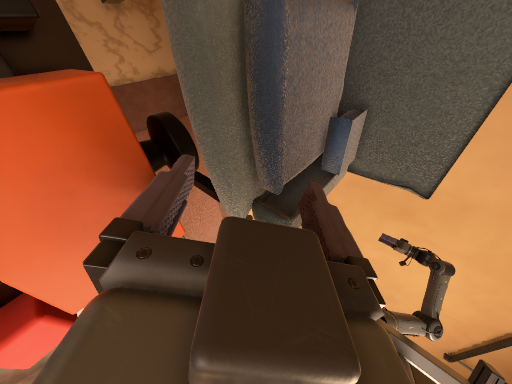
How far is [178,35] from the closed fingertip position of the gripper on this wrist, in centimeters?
49.8

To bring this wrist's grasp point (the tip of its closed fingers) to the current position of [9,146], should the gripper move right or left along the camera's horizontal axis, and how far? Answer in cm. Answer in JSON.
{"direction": "left", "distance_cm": 10.2}

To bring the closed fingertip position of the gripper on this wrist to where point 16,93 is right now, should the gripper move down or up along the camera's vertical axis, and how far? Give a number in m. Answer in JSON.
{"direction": "up", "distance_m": 0.032}

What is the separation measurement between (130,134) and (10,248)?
0.263ft

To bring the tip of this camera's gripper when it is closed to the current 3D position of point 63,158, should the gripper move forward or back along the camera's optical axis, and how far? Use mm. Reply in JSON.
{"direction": "back", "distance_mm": 65}

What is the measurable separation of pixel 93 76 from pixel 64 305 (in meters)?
0.141

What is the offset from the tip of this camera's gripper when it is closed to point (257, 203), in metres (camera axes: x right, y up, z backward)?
(0.011, -0.060, -0.682)

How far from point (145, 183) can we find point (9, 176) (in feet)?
0.185

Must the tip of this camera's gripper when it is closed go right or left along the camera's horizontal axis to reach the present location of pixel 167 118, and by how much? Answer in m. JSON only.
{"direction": "left", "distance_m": 0.067}

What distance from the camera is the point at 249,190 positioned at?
805 mm

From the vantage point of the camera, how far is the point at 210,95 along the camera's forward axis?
20.25 inches

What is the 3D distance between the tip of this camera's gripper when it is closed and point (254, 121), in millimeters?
467

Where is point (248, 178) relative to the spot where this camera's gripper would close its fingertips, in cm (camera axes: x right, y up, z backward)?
(-2.7, 4.8, -60.9)

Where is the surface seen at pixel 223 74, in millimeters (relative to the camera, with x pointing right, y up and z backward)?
(-89, 322, -504)

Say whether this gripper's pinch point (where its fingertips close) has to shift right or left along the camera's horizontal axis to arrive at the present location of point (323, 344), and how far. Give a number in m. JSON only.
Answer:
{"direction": "right", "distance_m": 0.017}

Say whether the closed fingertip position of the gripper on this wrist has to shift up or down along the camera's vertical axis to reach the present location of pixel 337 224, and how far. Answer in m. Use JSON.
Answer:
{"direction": "down", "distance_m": 0.028}

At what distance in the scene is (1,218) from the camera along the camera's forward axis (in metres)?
0.085

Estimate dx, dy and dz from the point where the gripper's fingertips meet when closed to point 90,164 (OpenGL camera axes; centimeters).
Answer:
(-8.7, 0.7, 5.7)

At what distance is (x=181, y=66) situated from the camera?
48.0 cm

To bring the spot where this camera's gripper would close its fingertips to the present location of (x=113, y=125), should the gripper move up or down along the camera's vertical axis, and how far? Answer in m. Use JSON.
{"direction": "up", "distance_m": 0.029}
